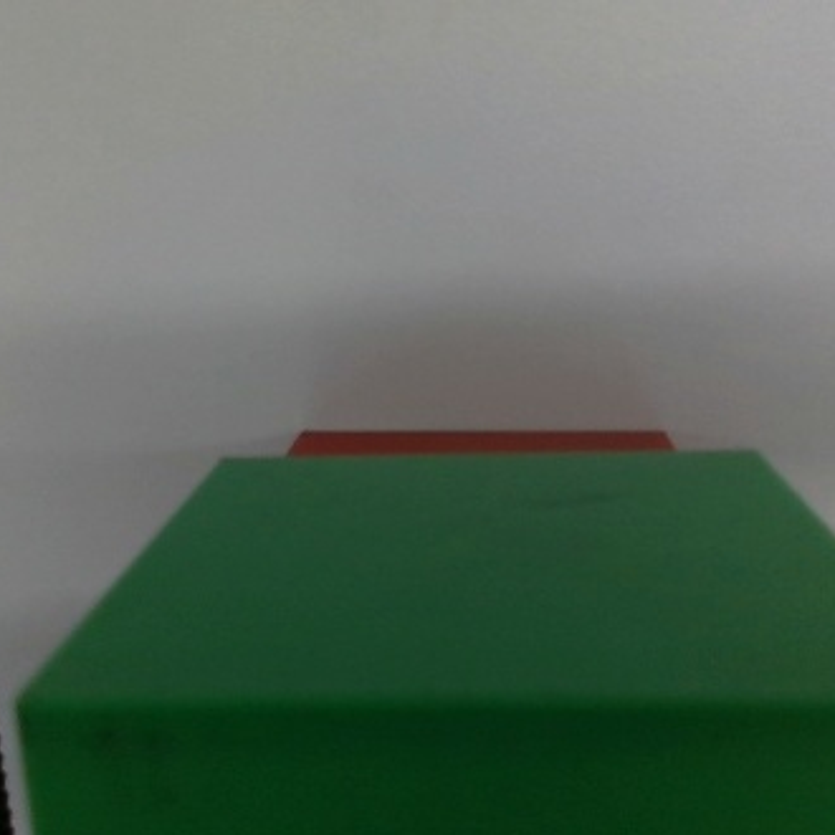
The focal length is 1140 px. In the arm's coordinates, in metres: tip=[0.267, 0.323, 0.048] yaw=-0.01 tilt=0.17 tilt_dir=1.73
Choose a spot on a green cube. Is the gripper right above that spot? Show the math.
Green cube: pixel (454, 681)
Spot straight below the gripper: (444, 618)
Offset right in the picture: about 0.000 m
Offset up in the picture: about 0.024 m (as if seen from straight overhead; perspective puts the point's pixel below the landing spot)
Picture right, in the arm's axes = (cos(yaw), sin(yaw)) = (cos(-0.01), sin(-0.01)) = (1.000, -0.010)
Picture up, in the arm's axes = (-sin(yaw), cos(yaw)) = (0.010, 1.000)
Move = offset right * picture right + offset up * picture up = 0.000 * (1.000, -0.010) + 0.024 * (0.010, 1.000) = (0.000, 0.024) m
New position = tip + move = (0.267, 0.323) + (0.000, 0.024) = (0.267, 0.347) m
Distance to move = sqrt(0.000^2 + 0.024^2) = 0.024 m
Lined up (within 0.02 m)? 0.024 >= 0.02, so no
